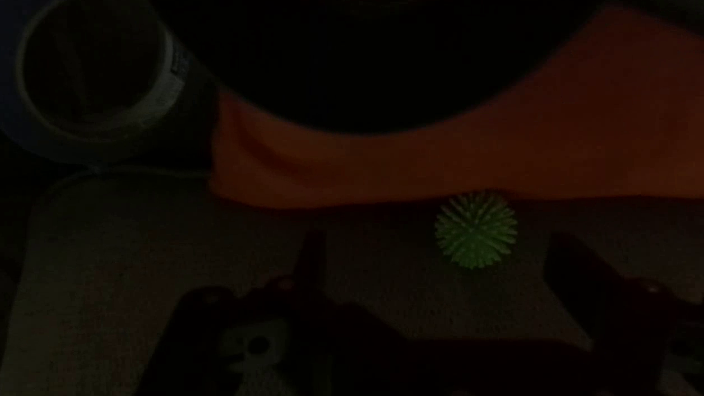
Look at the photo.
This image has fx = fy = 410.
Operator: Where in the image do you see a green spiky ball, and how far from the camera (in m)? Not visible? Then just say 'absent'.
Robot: (x=475, y=229), 0.190 m
